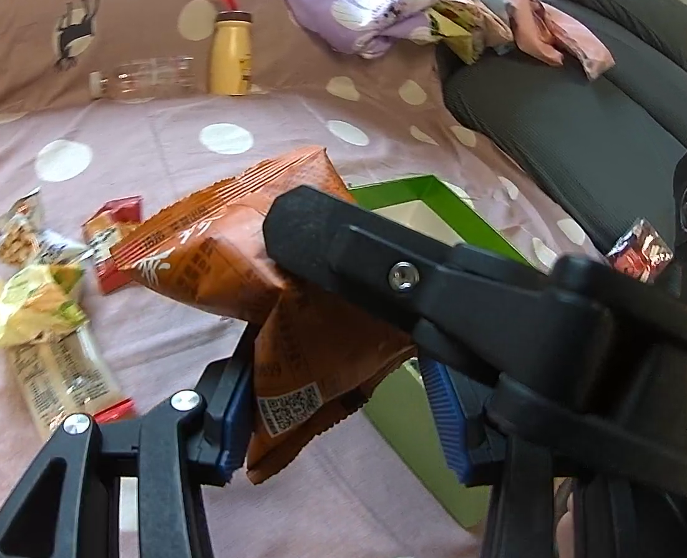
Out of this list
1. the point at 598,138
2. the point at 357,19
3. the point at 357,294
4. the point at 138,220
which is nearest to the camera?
the point at 357,294

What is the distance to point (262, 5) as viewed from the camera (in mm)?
493

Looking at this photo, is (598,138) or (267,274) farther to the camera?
(598,138)

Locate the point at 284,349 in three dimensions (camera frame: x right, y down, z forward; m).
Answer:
(-0.014, 0.016, 0.087)

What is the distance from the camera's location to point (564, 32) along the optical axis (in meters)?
0.624

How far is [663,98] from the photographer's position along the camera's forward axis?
587 millimetres

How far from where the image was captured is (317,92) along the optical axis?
2.029ft

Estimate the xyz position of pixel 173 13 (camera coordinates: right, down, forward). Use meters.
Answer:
(-0.259, -0.384, 0.426)

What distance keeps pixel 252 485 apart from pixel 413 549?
108 millimetres

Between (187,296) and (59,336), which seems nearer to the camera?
(187,296)

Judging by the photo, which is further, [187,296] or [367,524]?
[367,524]

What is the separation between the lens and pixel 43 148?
0.304 metres

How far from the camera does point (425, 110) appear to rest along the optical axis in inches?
29.42

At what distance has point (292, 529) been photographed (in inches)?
7.46

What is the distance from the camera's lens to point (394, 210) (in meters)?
0.390

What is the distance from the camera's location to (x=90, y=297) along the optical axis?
24.2 cm

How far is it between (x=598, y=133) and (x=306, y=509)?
33.16 inches

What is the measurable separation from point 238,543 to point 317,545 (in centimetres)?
4.6

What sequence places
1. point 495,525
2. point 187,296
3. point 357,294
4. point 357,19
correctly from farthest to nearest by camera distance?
point 357,19
point 187,296
point 357,294
point 495,525

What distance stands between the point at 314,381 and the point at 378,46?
68.7 centimetres

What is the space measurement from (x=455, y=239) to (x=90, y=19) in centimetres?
56.7

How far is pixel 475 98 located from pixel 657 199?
47.6 centimetres

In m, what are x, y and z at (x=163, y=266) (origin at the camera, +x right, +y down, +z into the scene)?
(-0.049, -0.002, 0.096)
